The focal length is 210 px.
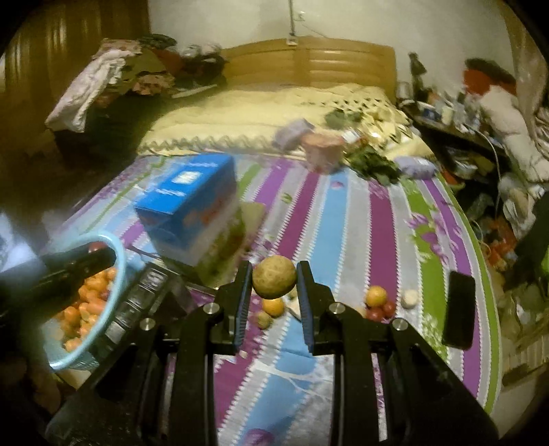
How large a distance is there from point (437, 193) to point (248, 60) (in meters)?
1.720

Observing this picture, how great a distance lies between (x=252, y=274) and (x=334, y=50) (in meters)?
1.763

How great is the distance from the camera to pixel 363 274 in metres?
0.356

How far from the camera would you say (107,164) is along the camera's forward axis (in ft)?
3.404

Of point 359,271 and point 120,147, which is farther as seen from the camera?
point 120,147

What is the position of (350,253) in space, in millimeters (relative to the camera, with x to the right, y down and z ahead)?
(160, 70, 397)

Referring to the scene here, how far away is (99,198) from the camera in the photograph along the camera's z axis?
2.287ft

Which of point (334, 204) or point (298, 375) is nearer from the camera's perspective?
point (298, 375)

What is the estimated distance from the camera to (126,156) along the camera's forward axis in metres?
1.140

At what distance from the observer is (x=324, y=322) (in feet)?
0.246

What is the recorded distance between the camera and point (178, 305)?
0.914 ft

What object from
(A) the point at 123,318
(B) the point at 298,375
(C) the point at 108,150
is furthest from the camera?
(C) the point at 108,150

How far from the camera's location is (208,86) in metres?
1.458

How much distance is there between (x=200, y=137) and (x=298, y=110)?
50.2cm

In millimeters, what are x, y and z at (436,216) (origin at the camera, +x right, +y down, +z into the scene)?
(429, -6, 422)

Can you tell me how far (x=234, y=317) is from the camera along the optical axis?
0.077 meters

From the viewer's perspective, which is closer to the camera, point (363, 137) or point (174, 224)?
point (174, 224)

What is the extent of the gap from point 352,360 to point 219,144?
86.4cm

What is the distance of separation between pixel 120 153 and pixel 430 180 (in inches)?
65.52

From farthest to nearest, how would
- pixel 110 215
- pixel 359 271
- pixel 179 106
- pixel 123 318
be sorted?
1. pixel 179 106
2. pixel 110 215
3. pixel 359 271
4. pixel 123 318

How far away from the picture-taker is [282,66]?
4.533 ft

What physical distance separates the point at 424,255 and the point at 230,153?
74.3cm

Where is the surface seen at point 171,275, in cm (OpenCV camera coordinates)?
(-14.7, 8.4, 27.9)
